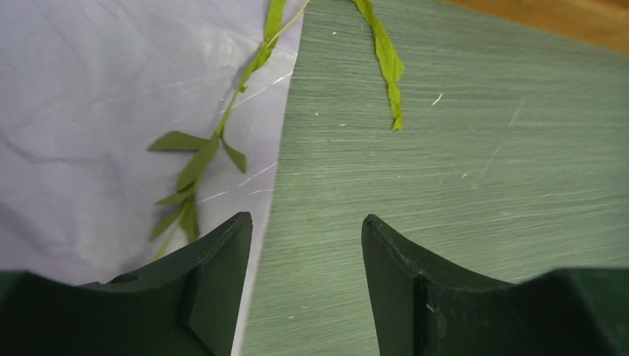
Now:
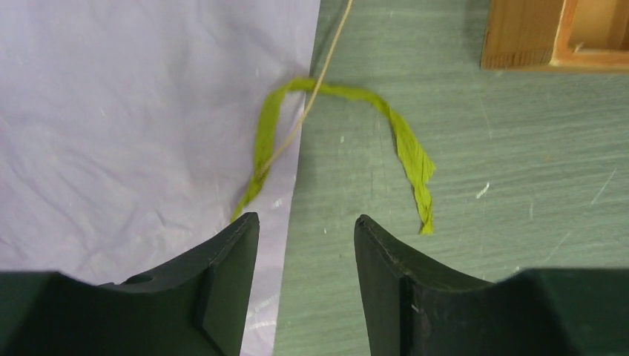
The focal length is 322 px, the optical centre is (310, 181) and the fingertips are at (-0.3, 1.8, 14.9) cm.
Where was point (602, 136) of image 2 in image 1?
[513, 69]
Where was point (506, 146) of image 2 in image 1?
[451, 64]
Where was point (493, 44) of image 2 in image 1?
out of view
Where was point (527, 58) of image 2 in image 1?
out of view
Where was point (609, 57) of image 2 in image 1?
out of view
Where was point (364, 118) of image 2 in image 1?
[351, 19]
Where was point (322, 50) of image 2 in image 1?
out of view
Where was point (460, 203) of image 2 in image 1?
[422, 107]
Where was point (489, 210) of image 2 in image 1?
[443, 117]
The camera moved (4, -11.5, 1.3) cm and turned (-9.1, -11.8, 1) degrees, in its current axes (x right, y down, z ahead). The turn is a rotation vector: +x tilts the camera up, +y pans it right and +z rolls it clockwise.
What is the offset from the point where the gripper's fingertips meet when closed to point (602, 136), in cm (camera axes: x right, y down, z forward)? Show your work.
Same point in image 1: (513, 69)
Lens distortion: small
Without the rotation = (513, 69) rotated by (9.1, 11.8, -1) degrees = (642, -26)
Disparity in y = -26 - 136 = -162 px
Pixels from centre = -26 - 181 = -207 px
Depth = (focal length × move down - pixels from centre × move ahead) / disparity = (322 × (-11.5) - (-207) × 1.3) / (-162) = (-3703 - (-269.1)) / (-162) = -3433.9 / (-162) = 21.2 cm
Right of the camera ≈ 19.5 cm
Down from the camera ≈ -3.1 cm
From the fingertips = (right, down, depth) - fingertips = (19.5, -3.1, 21.2) - (-0.3, 1.8, 14.9) = (19.8, -4.9, 6.3) cm
Is that point where the fingertips would close? no
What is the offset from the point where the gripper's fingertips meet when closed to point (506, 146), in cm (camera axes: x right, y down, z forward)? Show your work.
Same point in image 1: (451, 64)
Lens distortion: small
Without the rotation = (451, 64) rotated by (9.1, 11.8, -1) degrees = (553, -22)
Disparity in y = -22 - 146 = -168 px
Pixels from centre = -22 - 181 = -203 px
Depth = (focal length × move down - pixels from centre × move ahead) / disparity = (322 × (-11.5) - (-203) × 1.3) / (-168) = (-3703 - (-263.9)) / (-168) = -3439.1 / (-168) = 20.5 cm
Right of the camera = (x - centre x) × depth / focal length = (506 - 310) × 20.5 / 322 = 12.5 cm
Down from the camera = (y - centre y) × depth / focal length = (146 - 181) × 20.5 / 322 = -2.2 cm
From the fingertips = (right, down, depth) - fingertips = (12.5, -2.2, 20.5) - (-0.3, 1.8, 14.9) = (12.8, -4.0, 5.6) cm
Is that point where the fingertips would close? no
